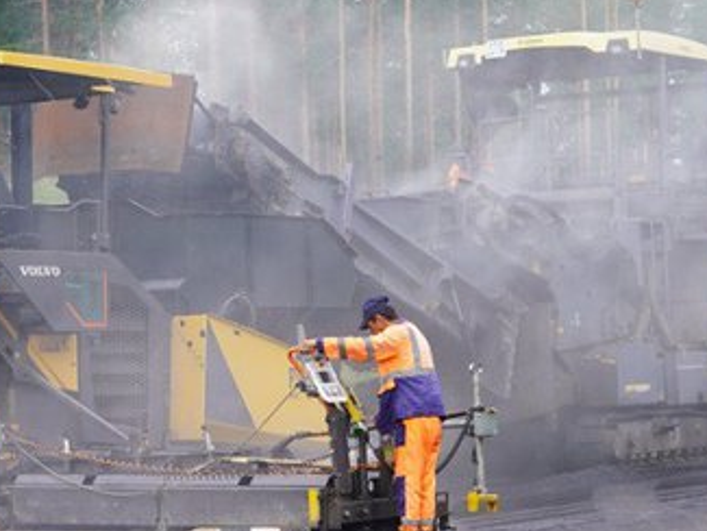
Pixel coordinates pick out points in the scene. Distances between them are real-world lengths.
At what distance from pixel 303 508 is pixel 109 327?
7.02ft

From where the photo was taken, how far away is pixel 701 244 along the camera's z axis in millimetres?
17697

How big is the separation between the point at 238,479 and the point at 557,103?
27.3 ft

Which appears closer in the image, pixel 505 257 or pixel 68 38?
pixel 505 257

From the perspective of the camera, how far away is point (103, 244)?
1191 cm

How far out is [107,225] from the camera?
11.9 metres

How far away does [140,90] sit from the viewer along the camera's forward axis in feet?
41.7

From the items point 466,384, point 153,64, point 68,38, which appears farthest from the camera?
point 68,38

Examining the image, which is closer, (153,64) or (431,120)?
(153,64)

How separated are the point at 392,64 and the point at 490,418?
41.9 meters

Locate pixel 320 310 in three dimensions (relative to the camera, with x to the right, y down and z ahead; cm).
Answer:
(-23, 31, 1369)

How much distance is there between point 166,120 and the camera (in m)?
12.9

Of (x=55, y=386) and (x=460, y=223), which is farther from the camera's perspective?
(x=460, y=223)

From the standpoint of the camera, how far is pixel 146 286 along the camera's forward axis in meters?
12.3

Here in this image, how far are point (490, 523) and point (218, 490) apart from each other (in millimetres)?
3155

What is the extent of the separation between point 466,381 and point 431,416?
4.33 meters

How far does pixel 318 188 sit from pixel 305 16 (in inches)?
1284

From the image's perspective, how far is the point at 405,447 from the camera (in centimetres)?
1062

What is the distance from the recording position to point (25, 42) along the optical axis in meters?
43.3

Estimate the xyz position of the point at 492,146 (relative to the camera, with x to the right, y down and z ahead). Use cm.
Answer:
(127, -109, 1816)

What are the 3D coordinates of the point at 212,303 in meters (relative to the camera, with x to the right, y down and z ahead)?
(-0.93, 0.25, 13.01)

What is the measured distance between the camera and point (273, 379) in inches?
485

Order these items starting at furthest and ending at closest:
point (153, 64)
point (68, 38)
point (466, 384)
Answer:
point (68, 38) → point (153, 64) → point (466, 384)
